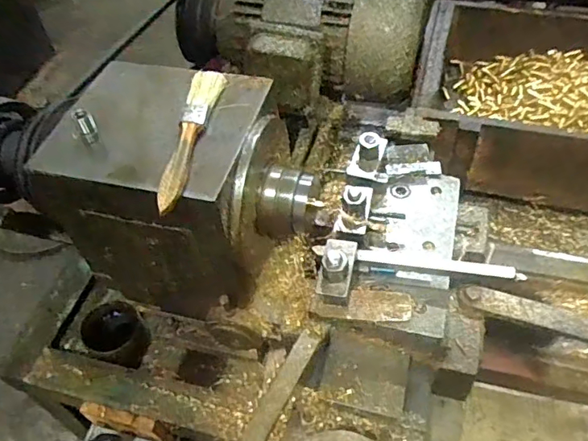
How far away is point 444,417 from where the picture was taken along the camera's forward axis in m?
0.536

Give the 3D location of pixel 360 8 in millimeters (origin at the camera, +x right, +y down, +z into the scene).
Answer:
(86, -274, 662)

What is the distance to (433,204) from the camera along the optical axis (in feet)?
1.640

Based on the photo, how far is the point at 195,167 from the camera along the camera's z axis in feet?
1.339

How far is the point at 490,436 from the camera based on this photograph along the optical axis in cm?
51.8

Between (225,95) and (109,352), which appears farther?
(109,352)

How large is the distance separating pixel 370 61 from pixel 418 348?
39.6 cm

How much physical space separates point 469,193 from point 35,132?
587mm

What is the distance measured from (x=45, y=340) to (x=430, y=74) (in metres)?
0.641

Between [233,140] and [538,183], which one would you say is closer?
[233,140]

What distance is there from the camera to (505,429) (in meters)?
0.519

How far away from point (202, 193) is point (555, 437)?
1.378ft

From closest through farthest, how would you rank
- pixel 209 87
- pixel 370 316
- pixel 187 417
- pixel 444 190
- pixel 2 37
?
pixel 370 316 < pixel 209 87 < pixel 444 190 < pixel 187 417 < pixel 2 37

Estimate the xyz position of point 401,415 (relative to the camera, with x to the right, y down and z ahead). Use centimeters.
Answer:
(8.8, 16.0, 41.9)

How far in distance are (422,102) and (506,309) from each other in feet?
1.089

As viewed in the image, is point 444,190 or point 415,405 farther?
point 444,190

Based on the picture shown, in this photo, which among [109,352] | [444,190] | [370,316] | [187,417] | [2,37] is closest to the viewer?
[370,316]

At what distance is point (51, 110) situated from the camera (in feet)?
1.626

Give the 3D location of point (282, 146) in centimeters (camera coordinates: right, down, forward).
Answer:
(-1.2, -7.4, 51.1)

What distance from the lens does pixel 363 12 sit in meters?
0.659

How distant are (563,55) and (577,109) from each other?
0.457 feet

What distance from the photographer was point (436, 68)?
0.728 metres

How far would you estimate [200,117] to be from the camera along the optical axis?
1.440 feet
